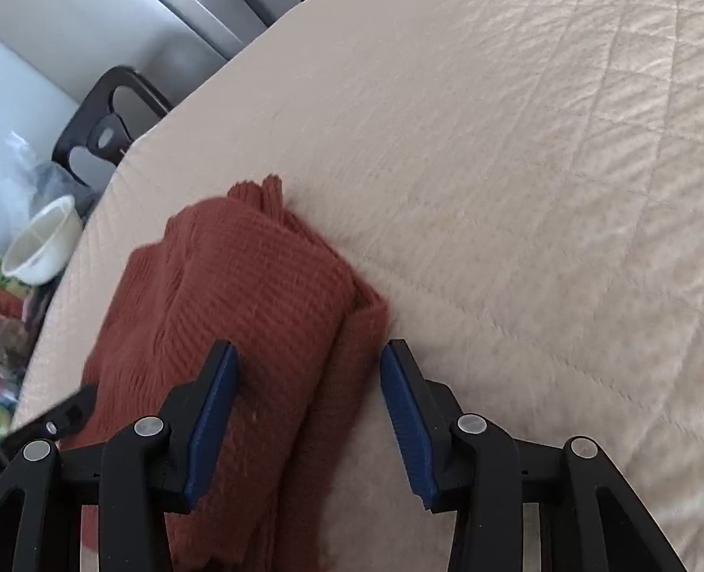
Prompt: How far is the spot at (359, 388) from the spot at (489, 285) (cm)? Just the number.
Response: 5.5

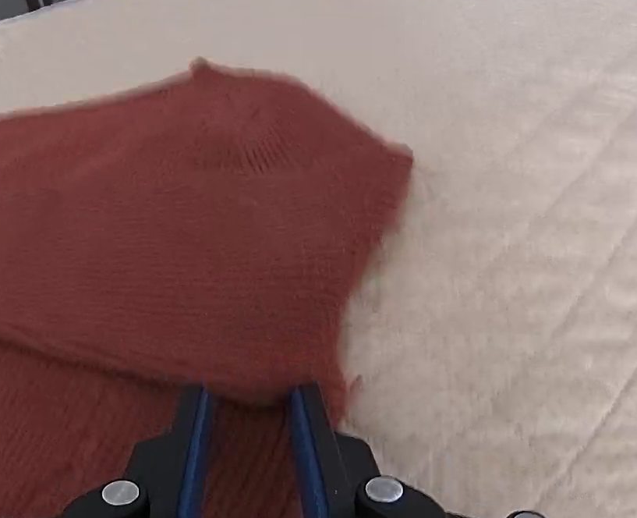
Prompt: How far is the spot at (92, 504) from the spot at (187, 175) (cm)? Just the number.
Response: 14.9

